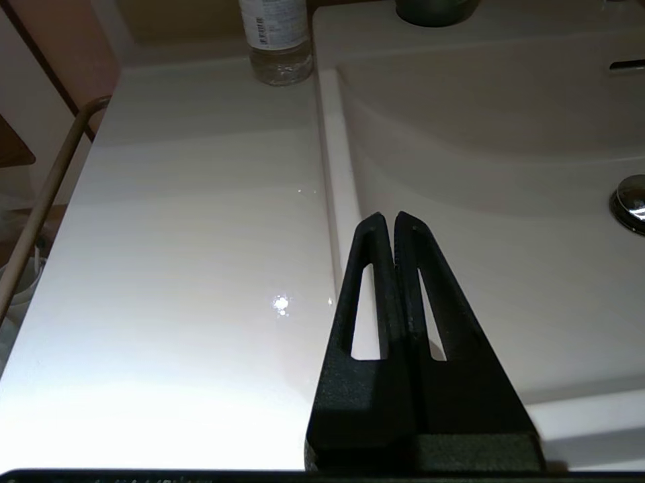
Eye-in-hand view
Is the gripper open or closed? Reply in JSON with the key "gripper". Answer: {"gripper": "closed"}
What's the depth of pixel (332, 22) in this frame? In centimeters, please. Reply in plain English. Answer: The camera is 46.2 cm from pixel (332, 22).
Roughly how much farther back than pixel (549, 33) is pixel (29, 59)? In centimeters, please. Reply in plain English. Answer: Something like 16.9 cm.
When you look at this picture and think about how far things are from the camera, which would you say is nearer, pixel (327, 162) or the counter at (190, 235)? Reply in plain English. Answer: That's pixel (327, 162).
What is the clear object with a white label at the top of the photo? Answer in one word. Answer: Bottle
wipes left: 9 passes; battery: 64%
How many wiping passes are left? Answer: There are 9 passes left.
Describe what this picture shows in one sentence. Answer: A black two-fingered gripper is held over the edge of a white sink and the white counter beside it, with a clear labelled bottle standing towards the back.
